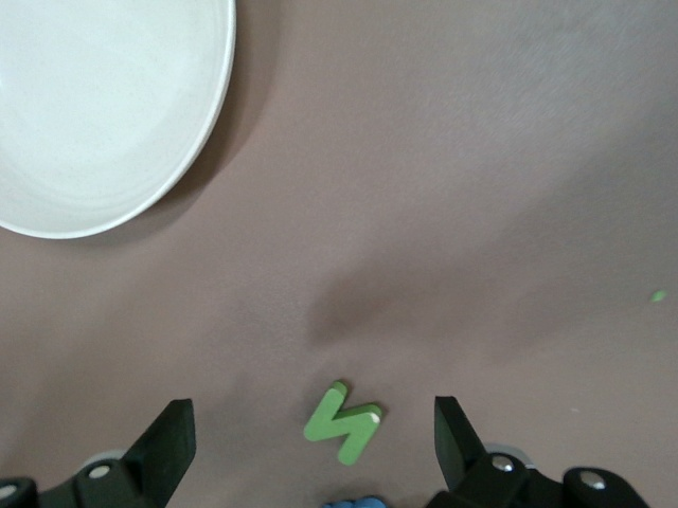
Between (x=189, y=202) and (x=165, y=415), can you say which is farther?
(x=189, y=202)

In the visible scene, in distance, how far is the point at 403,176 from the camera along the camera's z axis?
18.9 cm

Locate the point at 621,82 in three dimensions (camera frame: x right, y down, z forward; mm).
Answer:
(114, -71, 166)

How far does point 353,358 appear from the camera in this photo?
0.204 m

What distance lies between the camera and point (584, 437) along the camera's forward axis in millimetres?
183

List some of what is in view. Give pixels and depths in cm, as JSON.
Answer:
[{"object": "green zigzag letter", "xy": [344, 421], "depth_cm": 20.0}]

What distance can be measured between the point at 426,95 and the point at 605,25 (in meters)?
0.075

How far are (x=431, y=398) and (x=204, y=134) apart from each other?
0.523ft

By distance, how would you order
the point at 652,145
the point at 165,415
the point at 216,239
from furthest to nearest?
the point at 216,239 → the point at 652,145 → the point at 165,415

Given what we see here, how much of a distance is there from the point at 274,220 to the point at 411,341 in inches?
3.51

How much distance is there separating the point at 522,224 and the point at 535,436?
0.098m

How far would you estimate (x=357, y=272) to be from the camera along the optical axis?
19.9cm

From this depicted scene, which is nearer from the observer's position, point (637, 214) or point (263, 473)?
point (637, 214)

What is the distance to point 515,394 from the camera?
18.8 centimetres

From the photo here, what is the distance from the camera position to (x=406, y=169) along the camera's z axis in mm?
189

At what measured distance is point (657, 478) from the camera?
0.178 metres

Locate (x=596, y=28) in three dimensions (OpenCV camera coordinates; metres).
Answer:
(0.104, -0.093, 0.166)

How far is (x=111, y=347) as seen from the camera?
0.772 ft
